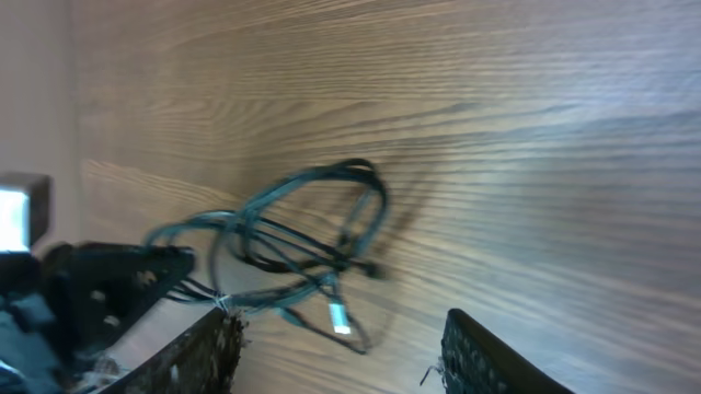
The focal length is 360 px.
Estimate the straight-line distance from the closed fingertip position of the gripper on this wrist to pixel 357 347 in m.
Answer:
0.317

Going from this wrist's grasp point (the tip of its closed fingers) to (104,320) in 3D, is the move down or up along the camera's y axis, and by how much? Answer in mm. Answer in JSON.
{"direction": "down", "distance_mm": 50}

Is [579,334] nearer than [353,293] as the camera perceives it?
Yes

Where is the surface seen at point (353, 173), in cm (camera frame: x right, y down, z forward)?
(0.6, -2.2, 36.4)

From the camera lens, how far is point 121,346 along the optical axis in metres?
0.756

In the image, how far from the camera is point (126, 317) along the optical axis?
0.249m

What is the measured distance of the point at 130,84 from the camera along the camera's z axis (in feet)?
2.034

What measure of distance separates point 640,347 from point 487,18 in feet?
0.861

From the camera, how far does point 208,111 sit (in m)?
0.496

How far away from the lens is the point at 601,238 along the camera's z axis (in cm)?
24.8

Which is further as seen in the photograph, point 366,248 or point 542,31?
point 366,248

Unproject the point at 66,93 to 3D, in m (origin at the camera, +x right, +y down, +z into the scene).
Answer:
(-0.606, -0.219, 0.758)

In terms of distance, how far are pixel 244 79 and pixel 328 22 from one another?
5.49 inches

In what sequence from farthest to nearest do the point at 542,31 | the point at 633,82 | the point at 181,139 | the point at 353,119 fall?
the point at 181,139
the point at 353,119
the point at 542,31
the point at 633,82

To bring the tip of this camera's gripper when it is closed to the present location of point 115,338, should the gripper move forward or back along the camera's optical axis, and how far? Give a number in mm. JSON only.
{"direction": "forward", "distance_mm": 150}

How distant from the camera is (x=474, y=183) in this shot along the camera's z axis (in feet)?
0.968

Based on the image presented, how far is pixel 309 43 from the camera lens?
382 millimetres

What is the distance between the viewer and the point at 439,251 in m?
0.319

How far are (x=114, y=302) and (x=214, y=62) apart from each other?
34.7cm

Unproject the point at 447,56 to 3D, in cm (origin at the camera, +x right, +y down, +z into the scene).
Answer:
(8.4, -11.7, 29.9)

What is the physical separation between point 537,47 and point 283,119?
26.5cm

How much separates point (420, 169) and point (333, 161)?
0.322 feet

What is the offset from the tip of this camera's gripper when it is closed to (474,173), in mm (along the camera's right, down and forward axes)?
(106, -53, 200)

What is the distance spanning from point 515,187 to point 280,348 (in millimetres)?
347

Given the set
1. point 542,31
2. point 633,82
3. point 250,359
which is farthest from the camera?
point 250,359

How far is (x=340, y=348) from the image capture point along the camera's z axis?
1.304ft

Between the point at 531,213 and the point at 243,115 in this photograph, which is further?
the point at 243,115
